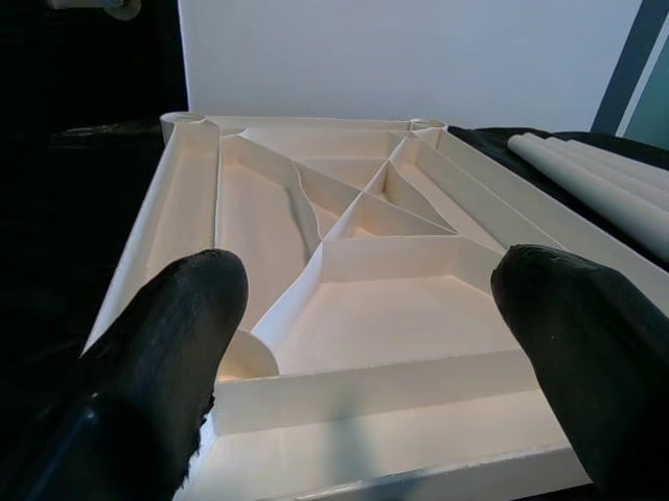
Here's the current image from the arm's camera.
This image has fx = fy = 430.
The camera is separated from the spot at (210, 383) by eight centimetres.
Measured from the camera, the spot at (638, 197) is forty-one centimetres away.
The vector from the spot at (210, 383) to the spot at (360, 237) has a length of twenty-six centimetres.
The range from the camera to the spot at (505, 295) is ten centimetres.
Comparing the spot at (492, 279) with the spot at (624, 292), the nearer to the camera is the spot at (624, 292).
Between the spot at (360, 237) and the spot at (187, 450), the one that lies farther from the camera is the spot at (360, 237).
